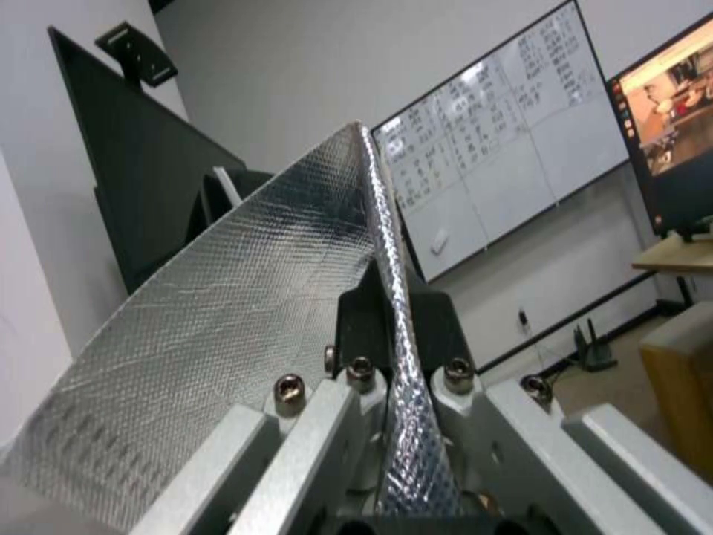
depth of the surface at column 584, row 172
233 cm
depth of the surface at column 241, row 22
276 cm
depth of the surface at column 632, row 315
266 cm
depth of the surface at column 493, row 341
275 cm
